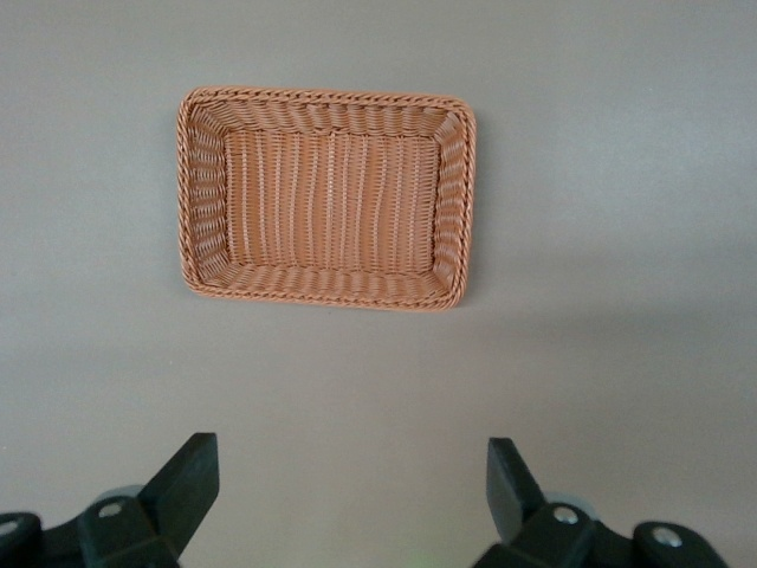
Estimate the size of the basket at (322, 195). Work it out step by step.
Physical size: about 34.4 cm
Edge pixels: (179, 192), (471, 204)
Apparent size = sqrt((471 - 179)^2 + (204 - 192)^2) = 292 px
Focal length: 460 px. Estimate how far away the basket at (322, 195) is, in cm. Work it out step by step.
Depth = focal length * physical size / apparent size = 460 * 34.4 / 292 = 54.2 cm
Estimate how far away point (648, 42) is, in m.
0.543
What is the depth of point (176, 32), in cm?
56.6
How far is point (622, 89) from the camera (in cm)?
55.2
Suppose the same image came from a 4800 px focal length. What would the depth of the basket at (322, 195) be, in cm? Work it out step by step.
Depth = focal length * physical size / apparent size = 4800 * 34.4 / 292 = 565.5 cm
